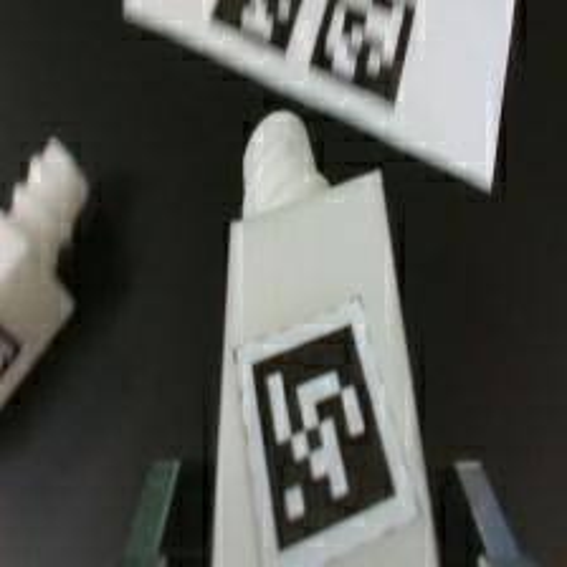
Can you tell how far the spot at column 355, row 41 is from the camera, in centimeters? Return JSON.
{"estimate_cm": 22.2}
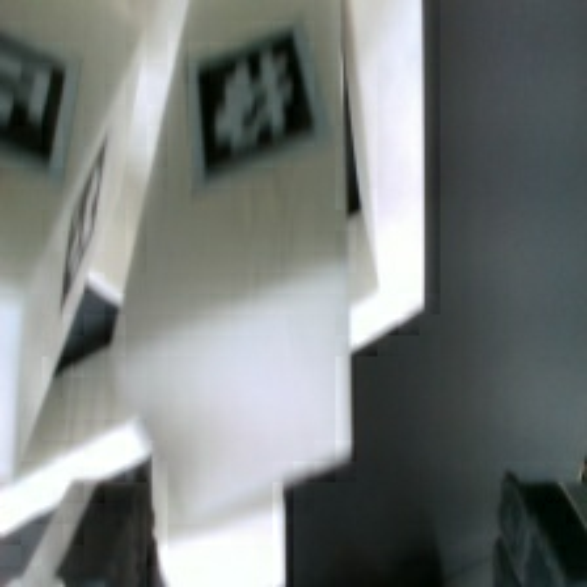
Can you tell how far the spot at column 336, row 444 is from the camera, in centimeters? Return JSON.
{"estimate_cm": 8.2}
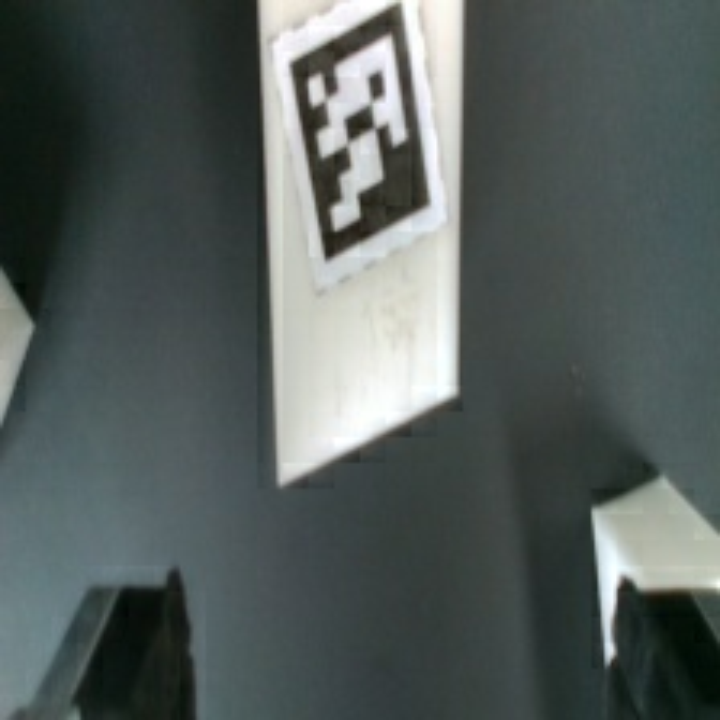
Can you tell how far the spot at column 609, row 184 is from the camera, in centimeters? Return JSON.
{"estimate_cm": 12.7}
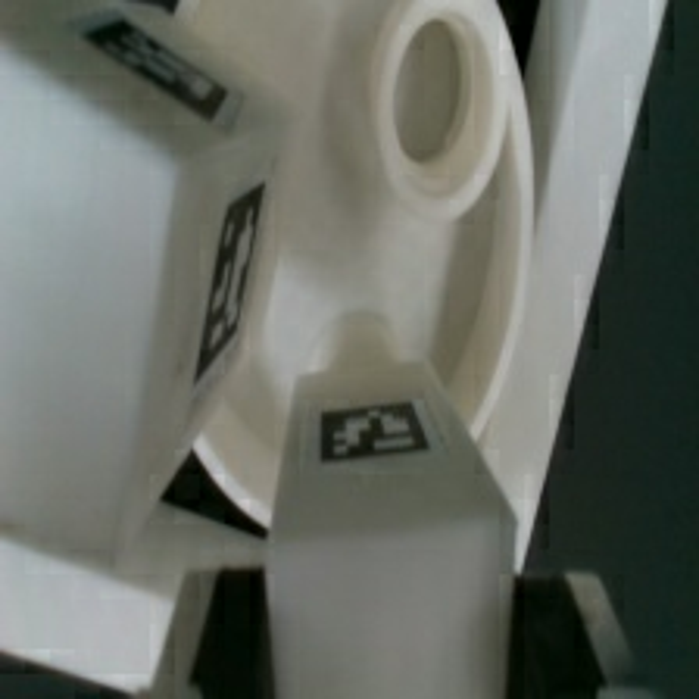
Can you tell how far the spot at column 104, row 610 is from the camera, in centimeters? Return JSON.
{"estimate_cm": 14.3}
